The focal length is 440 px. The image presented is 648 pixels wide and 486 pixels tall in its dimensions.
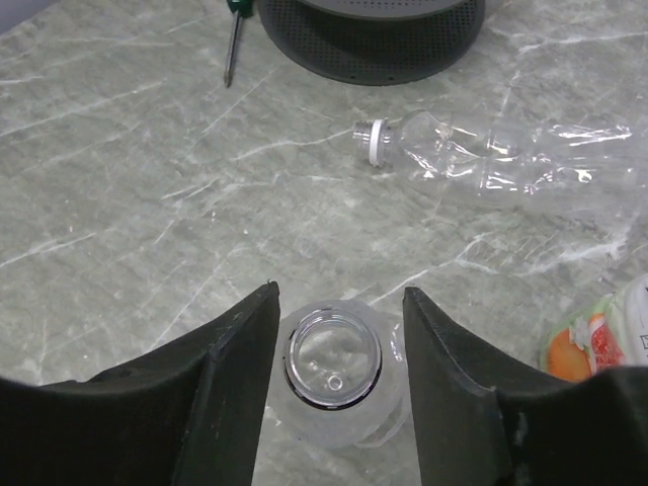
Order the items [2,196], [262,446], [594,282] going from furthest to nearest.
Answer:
[2,196] → [594,282] → [262,446]

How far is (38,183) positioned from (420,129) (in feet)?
0.90

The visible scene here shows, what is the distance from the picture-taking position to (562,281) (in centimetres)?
28.4

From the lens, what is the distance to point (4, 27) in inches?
15.00

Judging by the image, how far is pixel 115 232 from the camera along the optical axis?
30.8cm

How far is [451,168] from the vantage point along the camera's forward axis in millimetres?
305

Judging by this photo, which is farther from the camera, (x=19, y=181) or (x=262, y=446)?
(x=19, y=181)

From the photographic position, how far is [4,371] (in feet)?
0.91

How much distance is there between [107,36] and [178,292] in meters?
0.23

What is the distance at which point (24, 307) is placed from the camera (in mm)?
292

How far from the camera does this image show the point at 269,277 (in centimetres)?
29.3

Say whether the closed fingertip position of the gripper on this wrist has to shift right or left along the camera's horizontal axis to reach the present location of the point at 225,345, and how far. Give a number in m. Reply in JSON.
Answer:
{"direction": "left", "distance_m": 0.026}

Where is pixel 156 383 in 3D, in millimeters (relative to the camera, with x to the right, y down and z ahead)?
(-24, 21, 66)

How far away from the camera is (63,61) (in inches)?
14.32

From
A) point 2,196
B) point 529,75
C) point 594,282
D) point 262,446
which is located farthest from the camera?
point 529,75

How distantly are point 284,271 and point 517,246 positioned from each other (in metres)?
0.16

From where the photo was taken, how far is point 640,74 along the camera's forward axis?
34.5 centimetres

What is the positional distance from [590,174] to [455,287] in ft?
0.45

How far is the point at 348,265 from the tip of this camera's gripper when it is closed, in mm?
145

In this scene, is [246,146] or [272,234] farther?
[246,146]

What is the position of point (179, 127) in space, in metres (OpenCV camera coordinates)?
(-0.108, -0.087, 0.338)

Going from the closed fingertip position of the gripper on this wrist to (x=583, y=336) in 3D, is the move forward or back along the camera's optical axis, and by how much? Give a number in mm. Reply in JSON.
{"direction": "forward", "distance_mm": 65}

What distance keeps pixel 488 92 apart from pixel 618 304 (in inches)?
8.31

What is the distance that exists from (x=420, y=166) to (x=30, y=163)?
28.0cm

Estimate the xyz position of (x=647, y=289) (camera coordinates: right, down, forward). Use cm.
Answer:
(13.6, 1.9, 17.4)

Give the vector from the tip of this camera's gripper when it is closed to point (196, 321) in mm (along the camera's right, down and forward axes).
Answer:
(-85, 32, 135)
